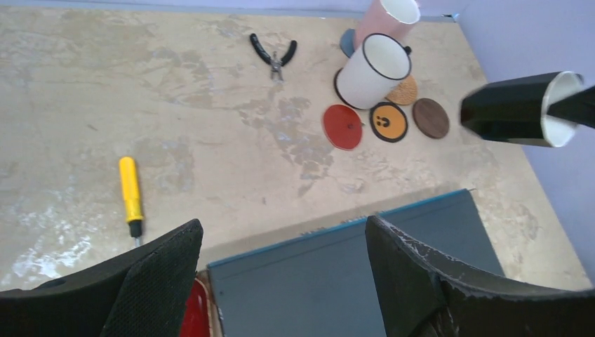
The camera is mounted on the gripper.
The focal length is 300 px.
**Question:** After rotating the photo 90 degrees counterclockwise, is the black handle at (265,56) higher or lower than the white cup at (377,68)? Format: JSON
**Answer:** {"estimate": "lower"}

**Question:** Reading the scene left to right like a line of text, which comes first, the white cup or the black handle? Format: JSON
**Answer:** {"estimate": "the black handle"}

